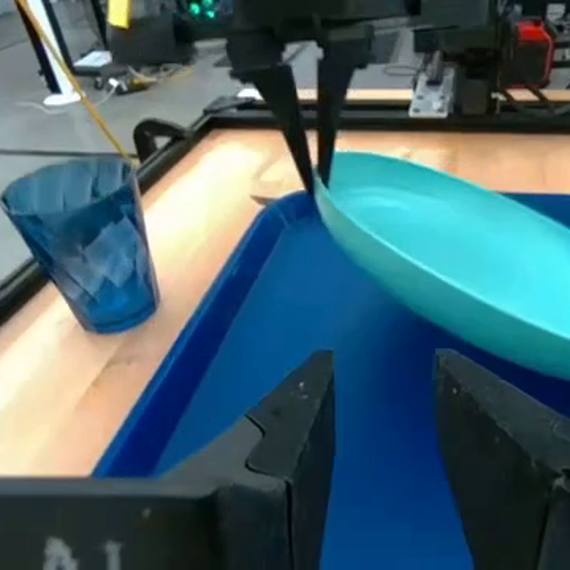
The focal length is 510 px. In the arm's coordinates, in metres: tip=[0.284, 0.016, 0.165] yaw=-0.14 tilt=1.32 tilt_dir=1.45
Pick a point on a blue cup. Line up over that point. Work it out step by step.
Blue cup: pixel (87, 246)
Where the gripper would land: below the picture
Offset right in the picture ≈ -0.187 m
Offset up in the picture ≈ 0.224 m
Picture right, in the arm's axes = (cos(yaw), sin(yaw)) = (cos(-0.14), sin(-0.14)) = (0.990, -0.140)
Picture up, in the arm's axes = (-sin(yaw), cos(yaw)) = (0.140, 0.990)
Move = offset right × picture right + offset up × picture up = -0.187 × (0.990, -0.140) + 0.224 × (0.140, 0.990) = (-0.154, 0.248) m
New position = tip + move = (0.284, 0.016) + (-0.154, 0.248) = (0.130, 0.264) m
Distance to move = √((-0.154)² + 0.248²) = 0.292 m
Lined up before moving (within 0.02 m)? 0.292 ≥ 0.02, so no
